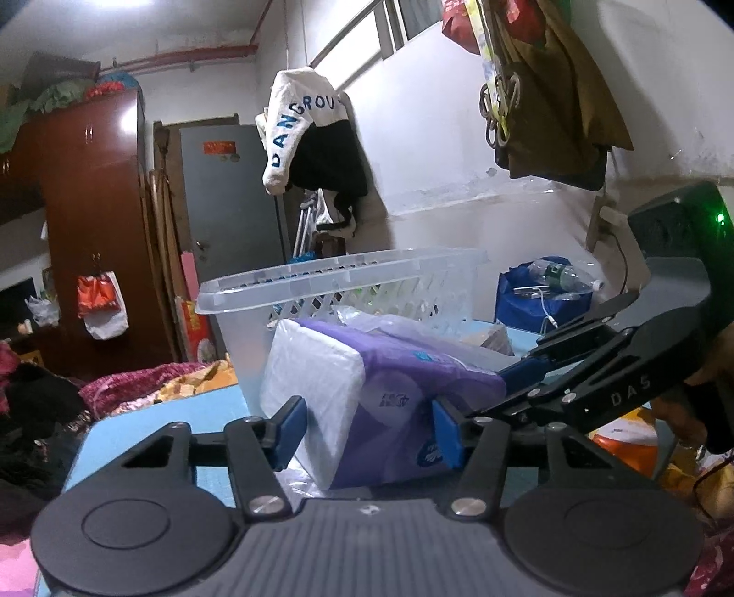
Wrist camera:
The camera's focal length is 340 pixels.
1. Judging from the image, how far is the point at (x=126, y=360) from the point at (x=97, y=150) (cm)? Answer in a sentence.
Between the point at (x=126, y=360) and the point at (x=97, y=150), the distance is 152.2cm.
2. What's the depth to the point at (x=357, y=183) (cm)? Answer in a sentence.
The point at (x=357, y=183) is at a depth of 140.4cm.
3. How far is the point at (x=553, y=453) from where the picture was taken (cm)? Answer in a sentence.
The camera is separated from the point at (x=553, y=453) by 7.8cm.
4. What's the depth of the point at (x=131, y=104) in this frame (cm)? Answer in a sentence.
From the lens, the point at (x=131, y=104) is about 161.6cm away.
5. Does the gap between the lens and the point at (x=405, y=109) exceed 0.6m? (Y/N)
Y
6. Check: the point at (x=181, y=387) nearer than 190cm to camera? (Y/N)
Y
